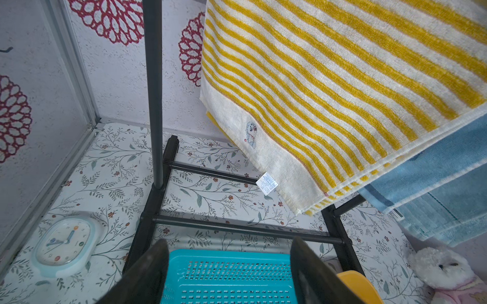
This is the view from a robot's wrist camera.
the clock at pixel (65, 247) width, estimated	0.099 m
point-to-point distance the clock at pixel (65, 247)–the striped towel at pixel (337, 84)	0.540 m
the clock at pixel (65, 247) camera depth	0.335 m
